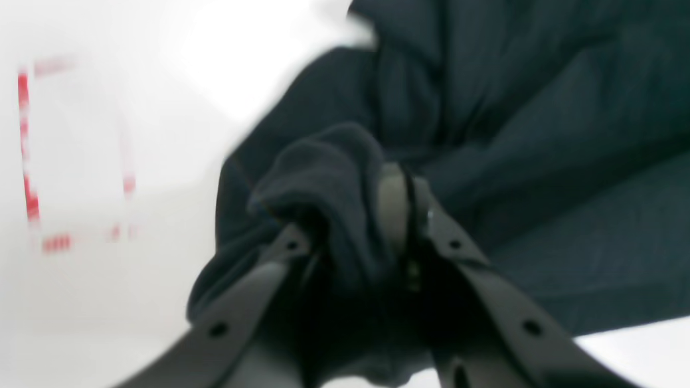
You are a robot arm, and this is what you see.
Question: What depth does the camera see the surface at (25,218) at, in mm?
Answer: 297 millimeters

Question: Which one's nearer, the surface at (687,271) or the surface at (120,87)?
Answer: the surface at (687,271)

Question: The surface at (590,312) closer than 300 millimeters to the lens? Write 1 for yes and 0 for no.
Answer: 1

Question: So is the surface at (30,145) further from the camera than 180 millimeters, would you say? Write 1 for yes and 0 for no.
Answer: 1

